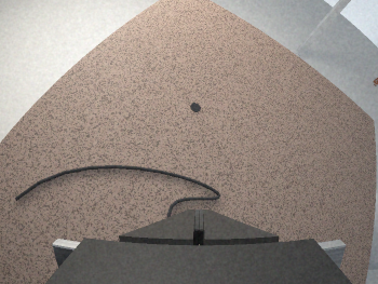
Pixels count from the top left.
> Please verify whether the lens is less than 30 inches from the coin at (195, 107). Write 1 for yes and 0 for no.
1
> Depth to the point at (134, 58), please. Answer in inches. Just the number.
20.9
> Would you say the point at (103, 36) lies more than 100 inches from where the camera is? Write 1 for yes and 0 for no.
0
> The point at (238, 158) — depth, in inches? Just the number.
19.6
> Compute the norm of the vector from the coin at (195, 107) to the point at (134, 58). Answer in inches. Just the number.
7.2
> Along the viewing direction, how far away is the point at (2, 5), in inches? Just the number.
52.1
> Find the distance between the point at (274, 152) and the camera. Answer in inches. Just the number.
21.0
